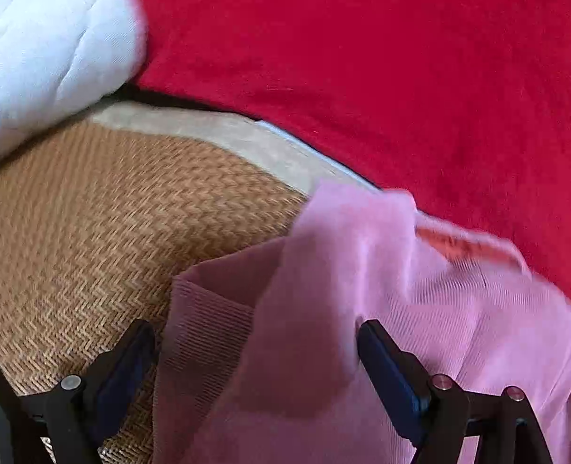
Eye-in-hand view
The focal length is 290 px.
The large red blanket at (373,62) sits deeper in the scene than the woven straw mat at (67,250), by 12.8 cm.
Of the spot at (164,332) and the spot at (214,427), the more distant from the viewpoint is the spot at (164,332).
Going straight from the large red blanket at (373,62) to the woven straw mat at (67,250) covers 31.4 cm.
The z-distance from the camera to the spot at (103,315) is 11.6 cm.
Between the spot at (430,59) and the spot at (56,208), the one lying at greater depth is the spot at (430,59).
